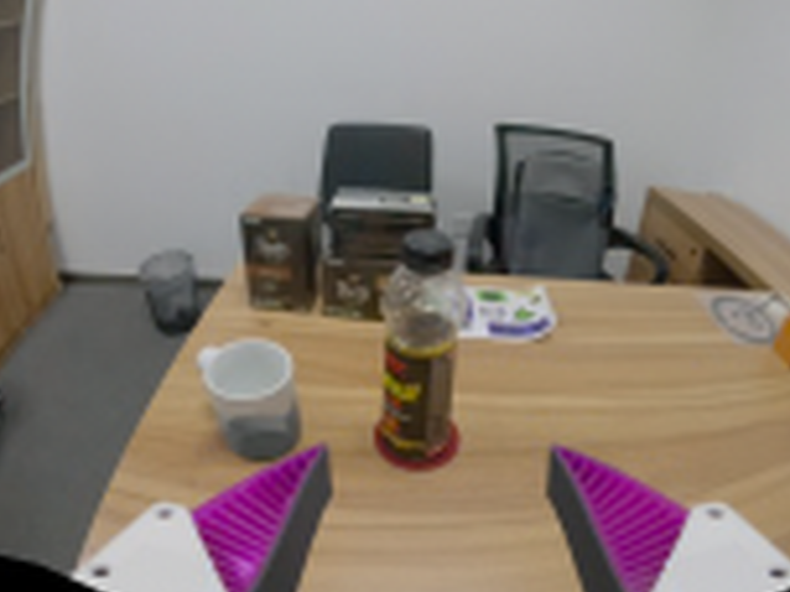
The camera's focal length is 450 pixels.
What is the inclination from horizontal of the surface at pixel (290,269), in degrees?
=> 90 degrees
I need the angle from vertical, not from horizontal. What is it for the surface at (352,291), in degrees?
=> 3 degrees
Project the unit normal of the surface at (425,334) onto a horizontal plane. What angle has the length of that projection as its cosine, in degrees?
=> 0 degrees
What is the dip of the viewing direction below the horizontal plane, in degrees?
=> 32 degrees
